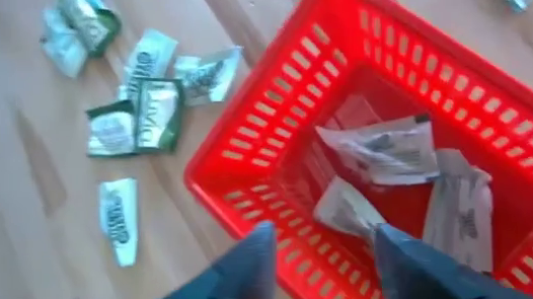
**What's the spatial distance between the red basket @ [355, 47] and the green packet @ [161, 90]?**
roughly 13.5 cm

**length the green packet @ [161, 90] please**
5.0 cm end to end.

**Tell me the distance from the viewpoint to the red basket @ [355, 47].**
The depth is 16.7 cm.

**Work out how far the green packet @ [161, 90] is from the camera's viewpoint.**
I'd say 22.4 cm.

